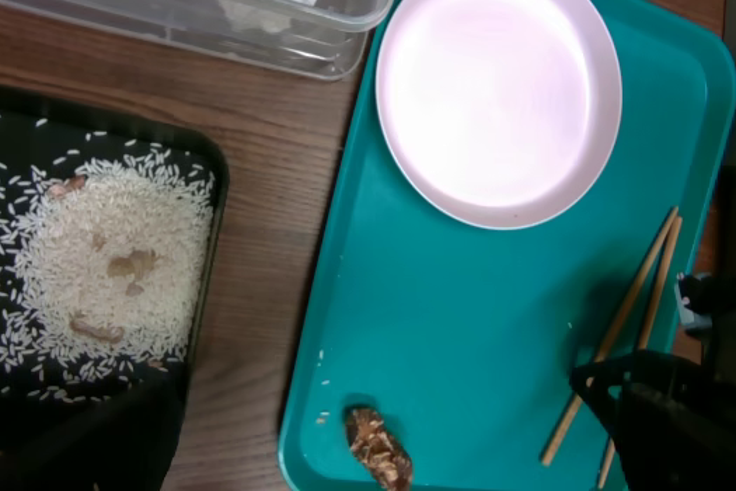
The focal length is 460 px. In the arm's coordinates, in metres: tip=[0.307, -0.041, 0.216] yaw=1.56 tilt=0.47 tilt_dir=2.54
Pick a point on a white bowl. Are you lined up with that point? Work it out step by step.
White bowl: at (499, 82)
Where the gripper would land: (308, 265)
Offset right in the image ≈ 0.134 m
Offset up in the image ≈ 0.130 m
Image right, in the arm's axes = (cos(yaw), sin(yaw)) = (cos(1.56), sin(1.56)) = (0.011, 1.000)
Image up, in the arm's axes = (-sin(yaw), cos(yaw)) = (-1.000, 0.011)
Move = offset right × image right + offset up × image up = 0.134 × (0.011, 1.000) + 0.130 × (-1.000, 0.011) = (-0.129, 0.135) m
New position = tip + move = (0.307, -0.041) + (-0.129, 0.135) = (0.178, 0.094) m
Length of the move = √((-0.129)² + 0.135²) = 0.187 m
Lined up (within 0.02 m)? 0.187 ≥ 0.02, so no
